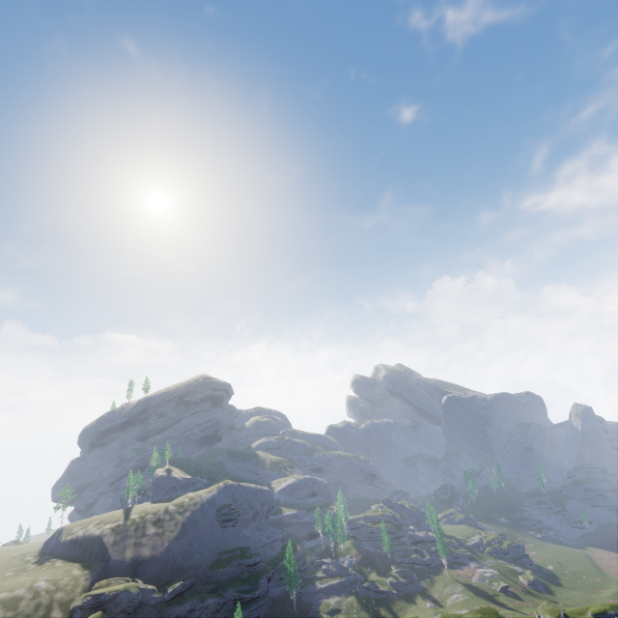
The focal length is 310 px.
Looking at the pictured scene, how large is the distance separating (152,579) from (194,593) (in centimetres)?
1069

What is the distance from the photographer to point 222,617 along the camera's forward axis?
74125 mm

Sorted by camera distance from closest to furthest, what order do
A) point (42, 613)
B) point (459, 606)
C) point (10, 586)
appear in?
point (42, 613), point (10, 586), point (459, 606)

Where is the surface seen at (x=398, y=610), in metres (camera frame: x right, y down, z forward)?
(22.66, 76.54, 78.38)

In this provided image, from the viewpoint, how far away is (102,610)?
62406mm

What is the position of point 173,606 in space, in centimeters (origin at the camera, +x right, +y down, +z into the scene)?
(-3046, 6688, 6938)

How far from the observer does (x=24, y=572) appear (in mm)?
73000

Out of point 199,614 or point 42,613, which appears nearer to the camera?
point 42,613

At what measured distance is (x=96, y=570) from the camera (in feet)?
241

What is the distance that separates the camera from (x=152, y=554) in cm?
7788

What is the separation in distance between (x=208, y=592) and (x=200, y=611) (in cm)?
706

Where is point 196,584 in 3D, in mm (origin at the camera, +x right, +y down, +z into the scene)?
(-28533, 69925, 78375)

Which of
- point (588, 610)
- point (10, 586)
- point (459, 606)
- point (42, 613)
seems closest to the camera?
point (588, 610)

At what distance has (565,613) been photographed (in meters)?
45.9

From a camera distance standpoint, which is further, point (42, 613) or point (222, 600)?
point (222, 600)

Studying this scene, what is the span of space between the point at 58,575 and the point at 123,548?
12755 mm

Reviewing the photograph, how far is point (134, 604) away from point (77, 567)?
2107cm

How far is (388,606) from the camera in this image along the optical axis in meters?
79.7

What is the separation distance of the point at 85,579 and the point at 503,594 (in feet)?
335

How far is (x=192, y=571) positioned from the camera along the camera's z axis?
79.5 m

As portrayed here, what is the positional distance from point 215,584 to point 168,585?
12375 mm

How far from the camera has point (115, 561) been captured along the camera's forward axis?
75.5 m

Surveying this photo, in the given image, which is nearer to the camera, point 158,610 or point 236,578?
point 158,610
